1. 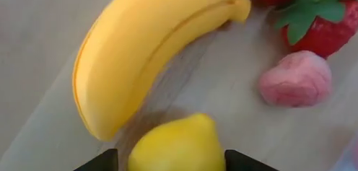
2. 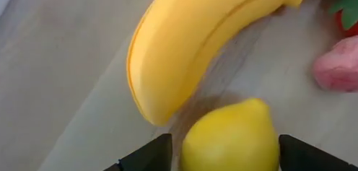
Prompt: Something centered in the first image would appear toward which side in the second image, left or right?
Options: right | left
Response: right

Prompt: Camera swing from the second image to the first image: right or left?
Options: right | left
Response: right

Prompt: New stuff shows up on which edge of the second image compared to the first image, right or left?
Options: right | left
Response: left

